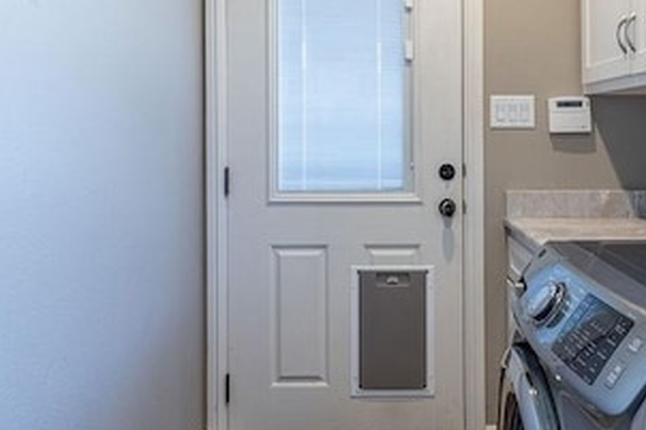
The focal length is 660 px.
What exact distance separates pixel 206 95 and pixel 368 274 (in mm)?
894

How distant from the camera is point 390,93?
2.43 metres

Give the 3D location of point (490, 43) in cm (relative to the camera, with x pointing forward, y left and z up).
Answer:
(235, -62, 63)

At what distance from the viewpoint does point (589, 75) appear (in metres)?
2.23

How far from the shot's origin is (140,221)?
6.09ft

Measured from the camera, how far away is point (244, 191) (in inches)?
98.4

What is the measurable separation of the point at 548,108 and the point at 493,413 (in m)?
1.14

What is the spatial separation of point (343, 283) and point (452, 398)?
0.59 metres

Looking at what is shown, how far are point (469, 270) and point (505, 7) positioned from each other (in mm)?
982

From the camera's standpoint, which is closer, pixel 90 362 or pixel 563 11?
pixel 90 362

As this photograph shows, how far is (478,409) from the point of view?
8.19 ft

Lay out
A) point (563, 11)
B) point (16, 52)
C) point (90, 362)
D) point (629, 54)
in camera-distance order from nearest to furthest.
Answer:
point (16, 52) → point (90, 362) → point (629, 54) → point (563, 11)

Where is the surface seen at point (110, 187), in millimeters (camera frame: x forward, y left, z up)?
(1634, 504, 73)

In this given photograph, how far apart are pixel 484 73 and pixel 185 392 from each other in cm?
152

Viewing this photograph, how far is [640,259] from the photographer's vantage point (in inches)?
47.6

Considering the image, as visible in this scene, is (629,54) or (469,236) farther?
(469,236)

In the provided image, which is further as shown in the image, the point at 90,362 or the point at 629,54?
the point at 629,54

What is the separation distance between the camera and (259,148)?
8.12ft

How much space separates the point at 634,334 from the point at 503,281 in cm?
165

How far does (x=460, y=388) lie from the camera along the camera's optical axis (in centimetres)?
252

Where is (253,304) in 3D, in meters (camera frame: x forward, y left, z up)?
(2.54, 0.25, -0.32)

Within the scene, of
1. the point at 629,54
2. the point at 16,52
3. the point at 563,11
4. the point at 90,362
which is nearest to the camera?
the point at 16,52

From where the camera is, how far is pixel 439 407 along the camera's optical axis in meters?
2.54
